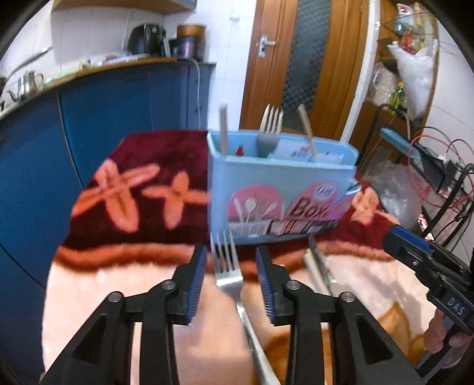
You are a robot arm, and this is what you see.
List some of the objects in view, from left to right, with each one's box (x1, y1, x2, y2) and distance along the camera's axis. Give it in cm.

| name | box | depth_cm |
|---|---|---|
| blue kitchen cabinet | [60, 66, 152, 186] | 44.6 |
| blue kitchen cabinet | [150, 63, 188, 130] | 77.8 |
| blue kitchen cabinet | [186, 63, 214, 130] | 126.8 |
| light blue cutlery box | [207, 130, 360, 244] | 16.1 |
| silver fork | [210, 232, 281, 385] | 16.2 |
| silver fork | [257, 104, 283, 158] | 18.2 |
| wooden chopstick | [297, 104, 317, 159] | 18.0 |

